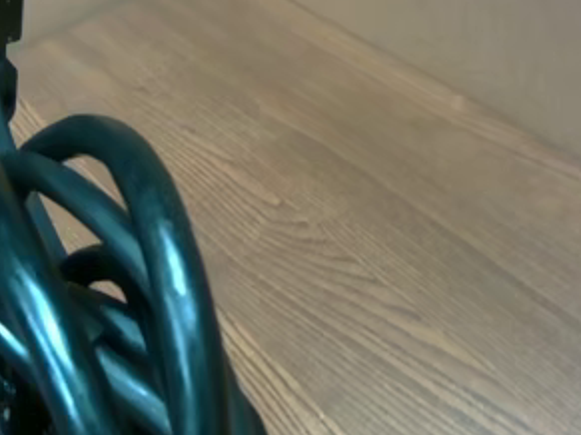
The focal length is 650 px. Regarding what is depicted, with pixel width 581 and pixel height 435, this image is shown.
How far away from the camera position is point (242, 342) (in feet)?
1.775

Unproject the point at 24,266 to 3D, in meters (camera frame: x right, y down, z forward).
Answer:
(-0.030, 0.006, 0.071)

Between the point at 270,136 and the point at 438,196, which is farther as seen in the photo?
the point at 270,136

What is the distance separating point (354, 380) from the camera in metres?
0.512

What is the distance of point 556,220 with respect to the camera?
0.615 metres

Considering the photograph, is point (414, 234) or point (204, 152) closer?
point (414, 234)

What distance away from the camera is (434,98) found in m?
0.747

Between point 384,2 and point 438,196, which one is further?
point 384,2

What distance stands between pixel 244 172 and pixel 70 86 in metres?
0.288

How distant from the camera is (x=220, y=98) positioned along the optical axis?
0.773m

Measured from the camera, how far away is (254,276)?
0.590 meters

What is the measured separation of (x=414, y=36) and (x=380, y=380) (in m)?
0.430

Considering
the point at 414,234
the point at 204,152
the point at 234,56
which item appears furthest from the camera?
the point at 234,56

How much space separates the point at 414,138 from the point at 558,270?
0.209 metres

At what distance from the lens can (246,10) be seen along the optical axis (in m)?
0.904

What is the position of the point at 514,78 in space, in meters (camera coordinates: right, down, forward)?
(0.228, -0.141, 0.688)

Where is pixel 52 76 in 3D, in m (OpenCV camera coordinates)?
(-0.307, -0.181, 0.830)

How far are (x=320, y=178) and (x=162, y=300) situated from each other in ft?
1.984

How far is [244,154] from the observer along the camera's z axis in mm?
704

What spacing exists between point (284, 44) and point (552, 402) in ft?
1.784

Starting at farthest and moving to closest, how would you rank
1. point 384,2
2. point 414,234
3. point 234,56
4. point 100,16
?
point 100,16
point 234,56
point 384,2
point 414,234

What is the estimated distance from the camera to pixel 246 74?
0.805 meters

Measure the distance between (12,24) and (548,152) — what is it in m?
0.615
